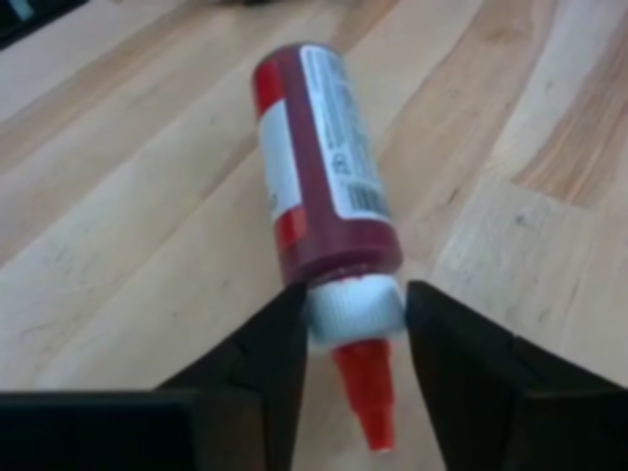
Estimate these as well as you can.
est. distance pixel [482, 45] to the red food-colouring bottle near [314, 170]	16 cm.
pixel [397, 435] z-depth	11 cm.
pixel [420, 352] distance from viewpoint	9 cm.
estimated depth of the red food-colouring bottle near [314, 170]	11 cm.
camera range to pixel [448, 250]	14 cm.
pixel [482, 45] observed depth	21 cm.
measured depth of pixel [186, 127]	19 cm.
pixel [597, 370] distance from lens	11 cm.
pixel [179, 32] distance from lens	25 cm.
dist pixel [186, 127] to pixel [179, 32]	9 cm.
